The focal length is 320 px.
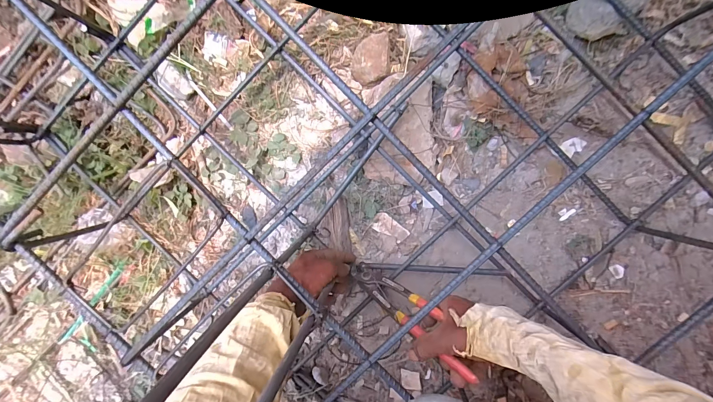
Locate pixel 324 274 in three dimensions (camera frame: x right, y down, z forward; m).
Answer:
(-0.042, 0.096, 0.422)

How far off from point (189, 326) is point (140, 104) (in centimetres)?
39.9

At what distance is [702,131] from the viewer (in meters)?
0.49

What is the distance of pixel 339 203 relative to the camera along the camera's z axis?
1.784 ft

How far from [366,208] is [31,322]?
2.096ft

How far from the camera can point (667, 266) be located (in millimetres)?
494

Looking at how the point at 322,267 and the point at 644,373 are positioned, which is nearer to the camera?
the point at 644,373

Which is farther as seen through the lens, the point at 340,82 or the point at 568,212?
the point at 568,212

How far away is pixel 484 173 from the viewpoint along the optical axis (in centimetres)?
53.8

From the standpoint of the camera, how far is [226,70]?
1.807 ft

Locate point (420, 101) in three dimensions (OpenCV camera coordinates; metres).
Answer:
(0.105, -0.164, 0.529)

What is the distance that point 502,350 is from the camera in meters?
0.33

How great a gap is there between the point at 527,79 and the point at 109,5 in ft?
2.27

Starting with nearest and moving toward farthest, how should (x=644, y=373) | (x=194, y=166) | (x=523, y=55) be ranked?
(x=644, y=373) → (x=523, y=55) → (x=194, y=166)

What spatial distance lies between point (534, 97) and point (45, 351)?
95.6 centimetres

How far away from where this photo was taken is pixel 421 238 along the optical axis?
1.813 feet

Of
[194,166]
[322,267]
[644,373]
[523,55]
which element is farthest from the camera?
[194,166]

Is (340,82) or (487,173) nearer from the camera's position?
(340,82)

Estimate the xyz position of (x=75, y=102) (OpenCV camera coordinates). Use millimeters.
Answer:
(-479, -167, 547)

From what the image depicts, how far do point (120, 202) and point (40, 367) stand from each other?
0.33 m

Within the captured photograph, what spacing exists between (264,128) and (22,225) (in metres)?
0.33

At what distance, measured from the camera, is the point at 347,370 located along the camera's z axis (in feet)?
1.81

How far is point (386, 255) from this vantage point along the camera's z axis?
56.2 centimetres
